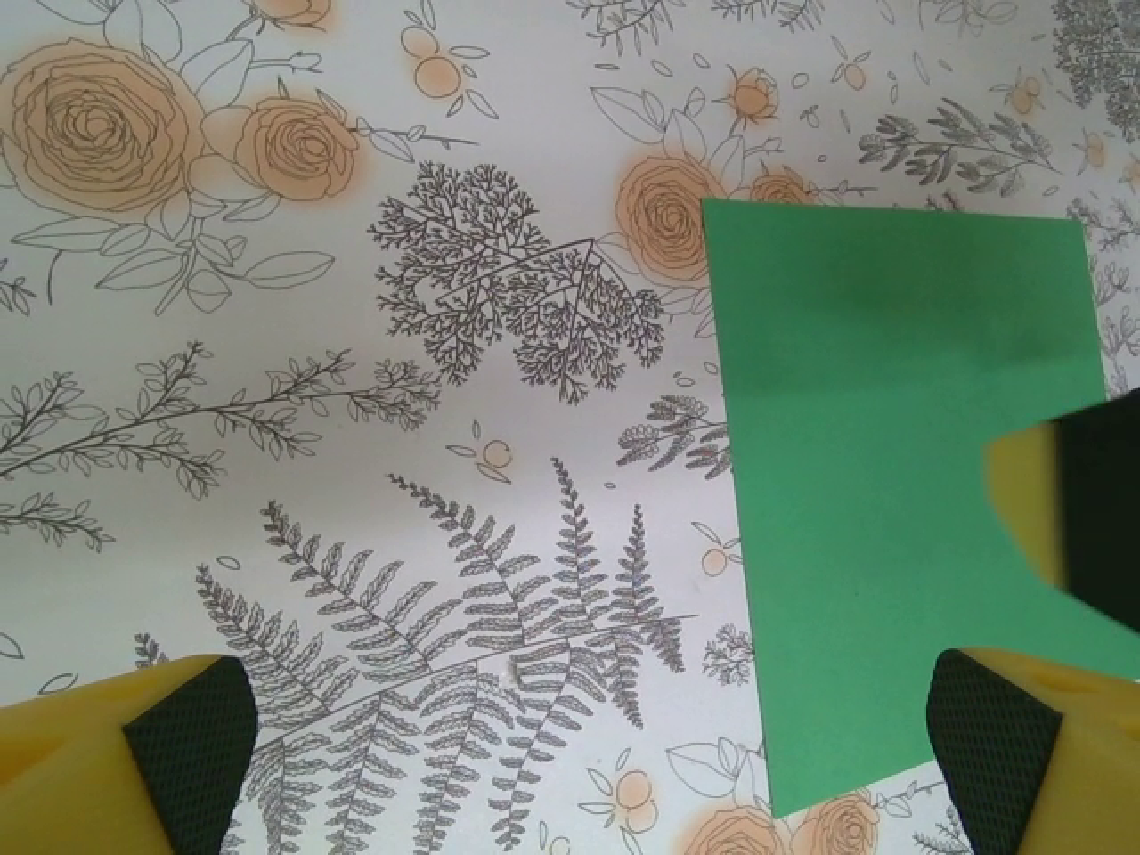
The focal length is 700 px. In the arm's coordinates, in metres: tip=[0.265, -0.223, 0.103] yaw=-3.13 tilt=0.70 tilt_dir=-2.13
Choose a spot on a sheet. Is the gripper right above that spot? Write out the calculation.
Sheet: at (891, 464)
Going straight down, the gripper lands at: (442, 606)
Gap right in the picture ≈ 0.153 m
Gap up in the picture ≈ 0.037 m
Picture right, in the arm's axes = (cos(yaw), sin(yaw)) = (cos(-3.13), sin(-3.13)) = (-1.000, -0.012)
Picture up, in the arm's axes = (-sin(yaw), cos(yaw)) = (0.012, -1.000)
Move = gap right * picture right + gap up * picture up = 0.153 * (-1.000, -0.012) + 0.037 * (0.012, -1.000) = (-0.153, -0.039) m
New position = tip + move = (0.265, -0.223) + (-0.153, -0.039) = (0.112, -0.262) m
Distance to move = sqrt((-0.153)^2 + (-0.039)^2) = 0.158 m
Lined up (within 0.02 m)? 0.158 >= 0.02, so no
